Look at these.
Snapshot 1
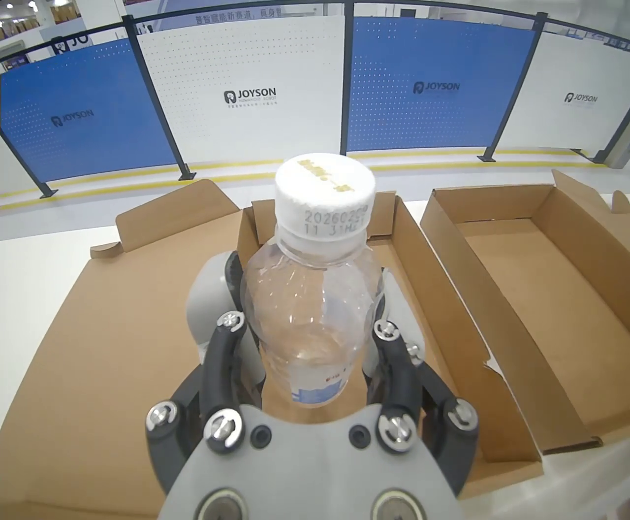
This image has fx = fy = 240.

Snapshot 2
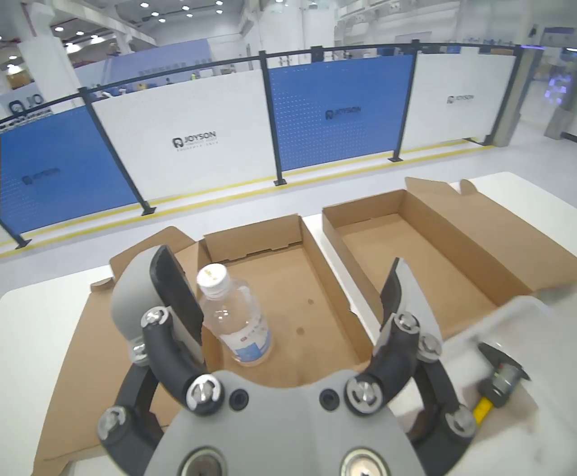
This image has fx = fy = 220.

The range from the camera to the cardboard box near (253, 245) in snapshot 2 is 0.5 m.
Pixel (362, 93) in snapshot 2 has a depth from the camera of 2.1 m.
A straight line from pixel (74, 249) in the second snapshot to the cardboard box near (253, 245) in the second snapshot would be 2.5 m long.
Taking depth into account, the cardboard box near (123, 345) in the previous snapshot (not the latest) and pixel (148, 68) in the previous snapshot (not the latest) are 2.3 m apart.
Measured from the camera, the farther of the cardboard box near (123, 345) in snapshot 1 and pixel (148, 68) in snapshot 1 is pixel (148, 68) in snapshot 1.
